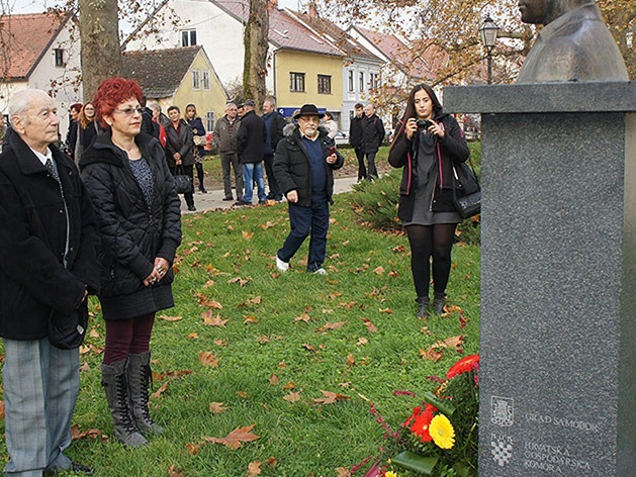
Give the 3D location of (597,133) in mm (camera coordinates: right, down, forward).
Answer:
(1059, -397, 3211)

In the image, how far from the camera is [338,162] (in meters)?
9.79

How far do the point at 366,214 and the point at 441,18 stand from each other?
10.7m

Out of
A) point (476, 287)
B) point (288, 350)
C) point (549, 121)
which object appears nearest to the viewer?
point (549, 121)

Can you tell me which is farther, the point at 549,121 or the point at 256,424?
the point at 256,424

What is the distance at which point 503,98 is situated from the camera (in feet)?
10.8

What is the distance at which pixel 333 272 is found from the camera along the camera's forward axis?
977cm

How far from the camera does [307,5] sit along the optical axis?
17977 mm

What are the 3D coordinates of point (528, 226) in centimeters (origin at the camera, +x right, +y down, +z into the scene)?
(84, -5, 338)

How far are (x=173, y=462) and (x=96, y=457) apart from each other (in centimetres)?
52

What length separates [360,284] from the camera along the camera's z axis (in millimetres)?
9157

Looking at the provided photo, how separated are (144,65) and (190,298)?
4946 cm

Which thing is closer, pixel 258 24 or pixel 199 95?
pixel 258 24

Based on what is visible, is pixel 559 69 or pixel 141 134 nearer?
pixel 559 69

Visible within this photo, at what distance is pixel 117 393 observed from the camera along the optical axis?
5.10 m

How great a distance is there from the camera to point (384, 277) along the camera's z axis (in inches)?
372

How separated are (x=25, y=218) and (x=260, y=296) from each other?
4543mm

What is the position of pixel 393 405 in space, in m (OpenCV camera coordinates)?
(0.50, 1.10, 5.59)

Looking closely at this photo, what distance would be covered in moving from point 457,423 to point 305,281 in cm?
557

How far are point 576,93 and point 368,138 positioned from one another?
1778cm

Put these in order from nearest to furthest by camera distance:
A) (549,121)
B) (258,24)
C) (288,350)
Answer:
(549,121) → (288,350) → (258,24)

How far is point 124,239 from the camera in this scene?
4942 millimetres

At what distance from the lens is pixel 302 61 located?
6222 centimetres
